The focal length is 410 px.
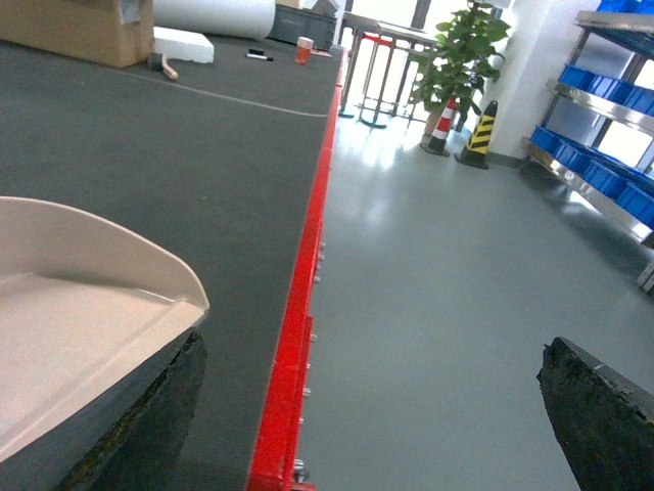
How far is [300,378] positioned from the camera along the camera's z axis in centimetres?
44.0

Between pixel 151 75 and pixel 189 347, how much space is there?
1.576 m

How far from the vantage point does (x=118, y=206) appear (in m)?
0.685

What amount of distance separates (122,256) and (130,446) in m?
0.257

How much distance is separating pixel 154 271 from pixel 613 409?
0.289 m

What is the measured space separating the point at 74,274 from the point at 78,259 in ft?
0.043

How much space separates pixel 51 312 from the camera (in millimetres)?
282

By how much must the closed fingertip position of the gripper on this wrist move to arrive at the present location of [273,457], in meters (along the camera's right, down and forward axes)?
(-0.063, 0.163, 0.269)

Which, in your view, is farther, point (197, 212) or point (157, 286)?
point (197, 212)

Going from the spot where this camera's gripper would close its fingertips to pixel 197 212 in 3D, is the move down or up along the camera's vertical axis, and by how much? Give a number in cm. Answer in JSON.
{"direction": "up", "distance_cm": 9.5}

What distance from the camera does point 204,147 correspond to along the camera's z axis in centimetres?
97.2

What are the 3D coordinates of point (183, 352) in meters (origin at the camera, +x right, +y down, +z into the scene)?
(-0.032, 0.021, 0.088)

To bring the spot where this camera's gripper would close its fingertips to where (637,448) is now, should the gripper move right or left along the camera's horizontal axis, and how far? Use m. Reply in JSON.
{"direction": "right", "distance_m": 0.044}

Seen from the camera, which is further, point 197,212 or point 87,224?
point 197,212

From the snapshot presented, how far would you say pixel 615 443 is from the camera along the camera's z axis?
0.249ft

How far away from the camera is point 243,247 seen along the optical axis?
2.184ft

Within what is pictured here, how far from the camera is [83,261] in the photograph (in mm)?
299

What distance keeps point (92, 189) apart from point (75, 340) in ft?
1.735

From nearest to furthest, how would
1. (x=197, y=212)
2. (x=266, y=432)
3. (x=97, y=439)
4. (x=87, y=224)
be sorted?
(x=97, y=439)
(x=87, y=224)
(x=266, y=432)
(x=197, y=212)

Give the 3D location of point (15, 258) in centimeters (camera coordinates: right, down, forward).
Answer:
(-22.4, 0.4, 28.7)

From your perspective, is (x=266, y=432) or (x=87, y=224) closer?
(x=87, y=224)

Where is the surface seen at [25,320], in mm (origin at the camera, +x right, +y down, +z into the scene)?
(-208, 46, 275)

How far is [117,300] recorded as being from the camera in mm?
298

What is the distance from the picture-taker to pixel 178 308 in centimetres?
29.0

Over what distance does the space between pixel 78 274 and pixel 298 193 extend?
60.4 cm

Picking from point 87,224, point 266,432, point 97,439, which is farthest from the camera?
point 266,432

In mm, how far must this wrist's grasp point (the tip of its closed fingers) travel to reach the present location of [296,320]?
401
